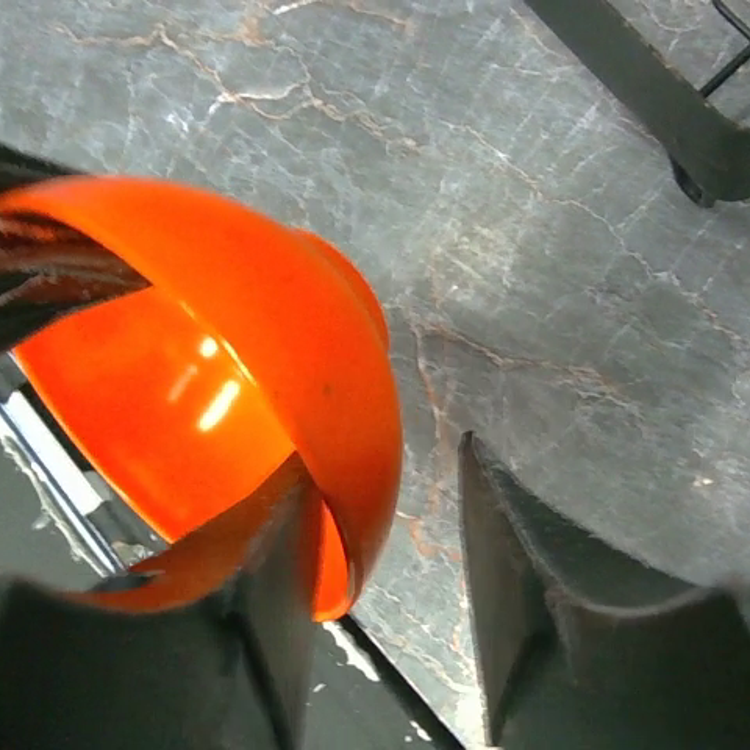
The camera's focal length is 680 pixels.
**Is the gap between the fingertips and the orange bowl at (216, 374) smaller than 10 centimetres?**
Yes

